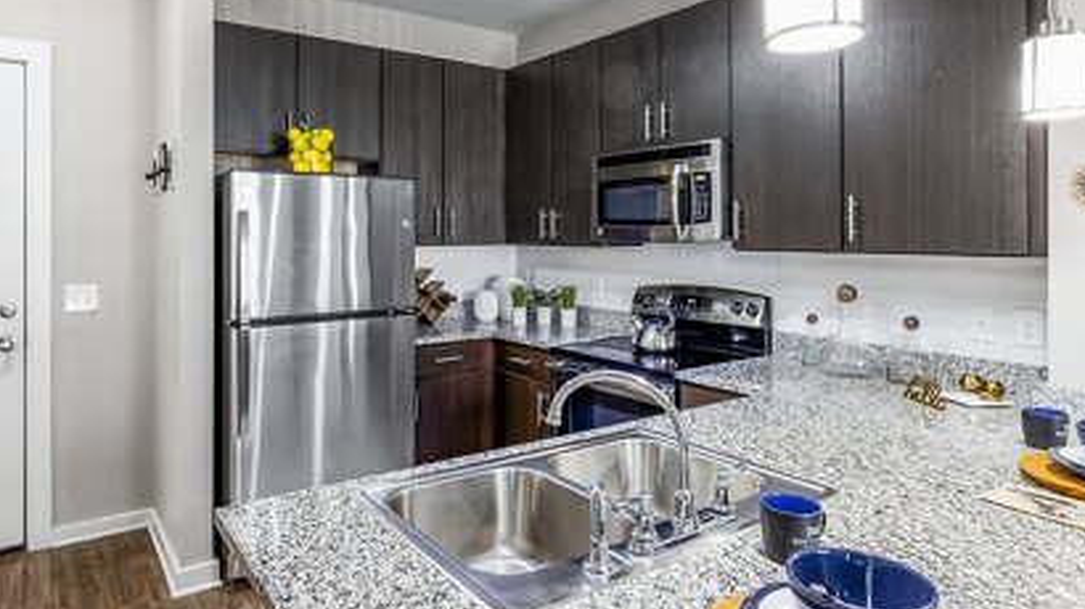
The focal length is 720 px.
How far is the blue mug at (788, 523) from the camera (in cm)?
106.9
